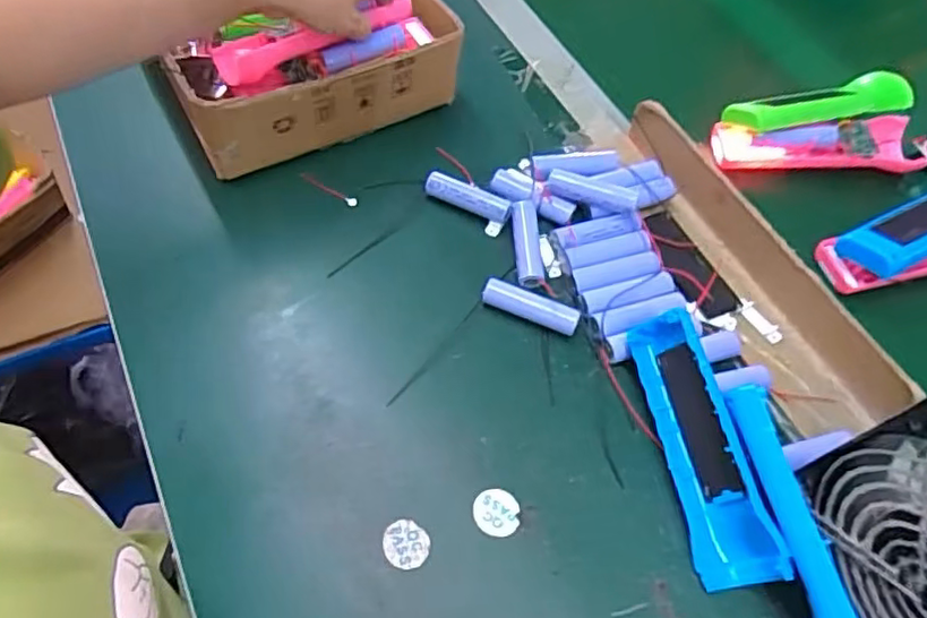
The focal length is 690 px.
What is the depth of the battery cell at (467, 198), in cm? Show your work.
Edges: (425, 180), (510, 215)
Actual size ≈ 7.0 cm
Size in the image = sqrt((510 - 425)^2 + (215 - 180)^2) = 92 px
Distance = focal length * actual size / size in the image = 690 * 7.0 / 92 = 52.5 cm
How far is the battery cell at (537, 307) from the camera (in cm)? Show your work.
Edges: (483, 288), (578, 325)
Actual size ≈ 7.0 cm
Size in the image = sqrt((578 - 483)^2 + (325 - 288)^2) = 102 px
Distance = focal length * actual size / size in the image = 690 * 7.0 / 102 = 47.4 cm
